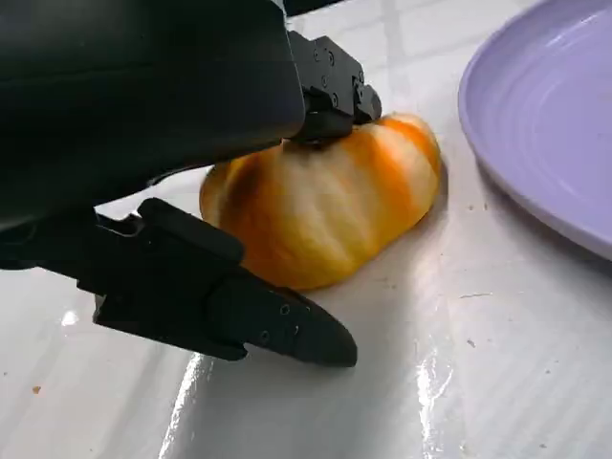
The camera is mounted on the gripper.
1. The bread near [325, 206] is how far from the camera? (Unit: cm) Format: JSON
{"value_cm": 14}
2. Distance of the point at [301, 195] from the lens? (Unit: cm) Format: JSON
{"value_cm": 13}
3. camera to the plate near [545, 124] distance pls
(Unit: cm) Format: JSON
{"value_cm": 16}
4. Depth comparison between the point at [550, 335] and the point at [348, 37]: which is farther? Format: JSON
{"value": "point at [348, 37]"}
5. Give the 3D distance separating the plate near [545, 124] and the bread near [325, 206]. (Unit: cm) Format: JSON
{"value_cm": 11}
